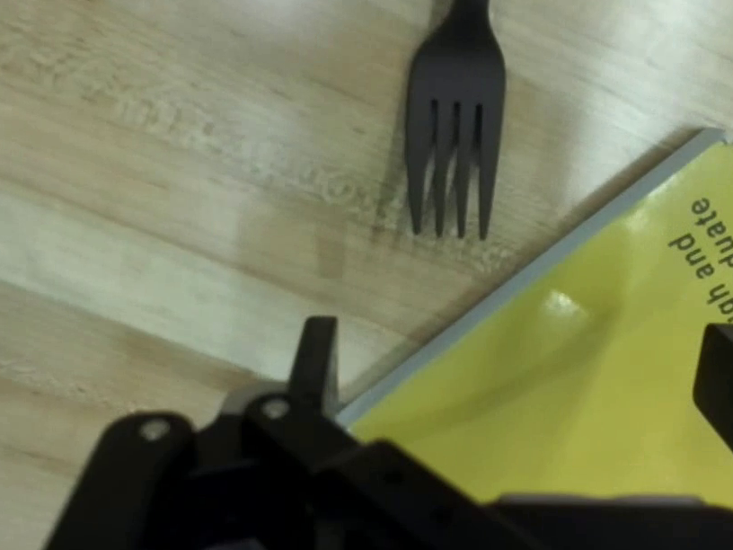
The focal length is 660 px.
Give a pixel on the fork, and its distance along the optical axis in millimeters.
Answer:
(456, 73), 167 millimeters

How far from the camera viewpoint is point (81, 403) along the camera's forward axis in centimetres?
19.2

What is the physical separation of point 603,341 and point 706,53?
0.083m

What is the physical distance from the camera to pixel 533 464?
0.630ft

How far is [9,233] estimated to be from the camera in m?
0.177

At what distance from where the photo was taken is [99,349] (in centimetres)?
18.8

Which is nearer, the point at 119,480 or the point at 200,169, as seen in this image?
the point at 119,480

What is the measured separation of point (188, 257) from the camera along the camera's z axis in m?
0.182

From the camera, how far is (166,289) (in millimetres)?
184

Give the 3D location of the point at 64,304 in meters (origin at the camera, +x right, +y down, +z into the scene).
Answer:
(-0.082, 0.008, 0.184)

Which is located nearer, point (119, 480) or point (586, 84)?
point (119, 480)

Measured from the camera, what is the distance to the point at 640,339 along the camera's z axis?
183 mm

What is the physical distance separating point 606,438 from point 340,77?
5.02 inches

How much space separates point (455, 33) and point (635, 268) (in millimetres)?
79

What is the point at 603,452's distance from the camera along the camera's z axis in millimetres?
192

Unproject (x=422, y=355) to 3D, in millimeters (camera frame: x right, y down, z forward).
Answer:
(16, 23, 186)

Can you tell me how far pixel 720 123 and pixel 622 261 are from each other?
49 millimetres
